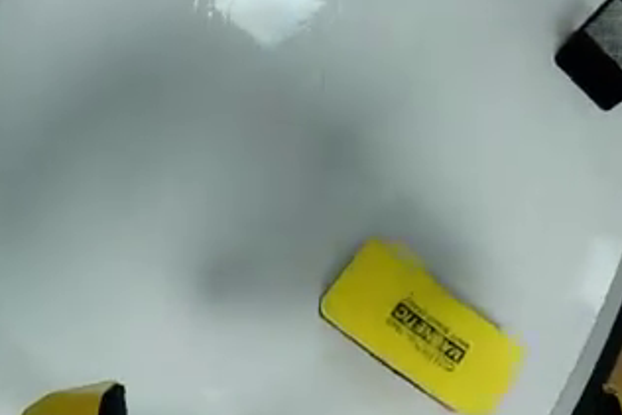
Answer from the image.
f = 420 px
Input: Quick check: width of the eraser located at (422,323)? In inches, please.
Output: 2.0
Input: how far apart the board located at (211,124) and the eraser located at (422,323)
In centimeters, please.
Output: 16.8
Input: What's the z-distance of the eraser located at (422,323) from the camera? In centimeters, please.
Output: 20.4
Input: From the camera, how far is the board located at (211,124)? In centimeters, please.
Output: 23.9
